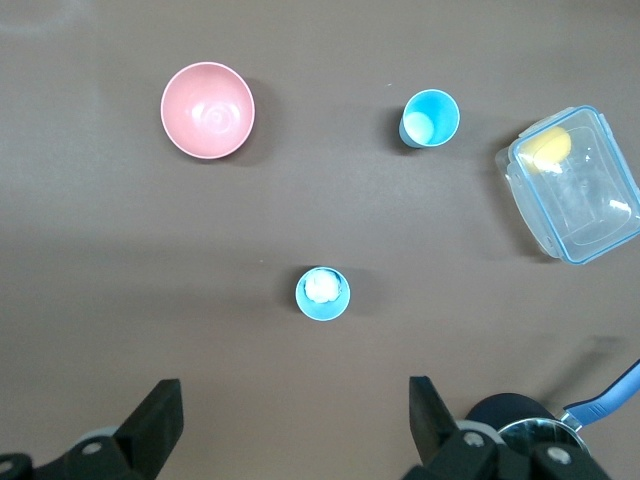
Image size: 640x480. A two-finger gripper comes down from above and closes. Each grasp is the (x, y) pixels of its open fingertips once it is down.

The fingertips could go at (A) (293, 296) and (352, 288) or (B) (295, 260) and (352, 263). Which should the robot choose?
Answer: A

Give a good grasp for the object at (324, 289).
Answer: [[294, 287], [351, 288]]

